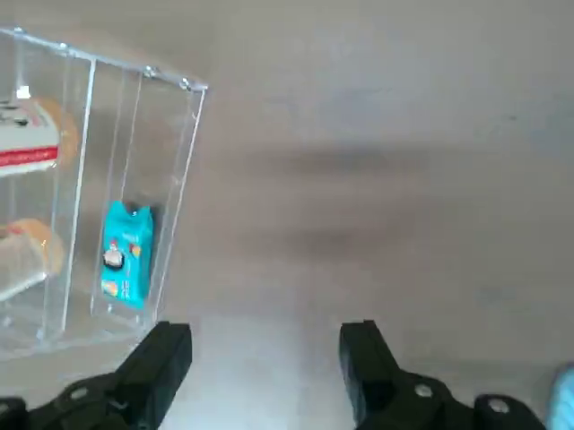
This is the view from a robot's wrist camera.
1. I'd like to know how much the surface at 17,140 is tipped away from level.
85°.
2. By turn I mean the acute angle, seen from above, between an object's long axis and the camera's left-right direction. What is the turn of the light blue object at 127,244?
78°.
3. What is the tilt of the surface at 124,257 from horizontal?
4°.
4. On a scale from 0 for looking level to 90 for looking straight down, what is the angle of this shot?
71°.
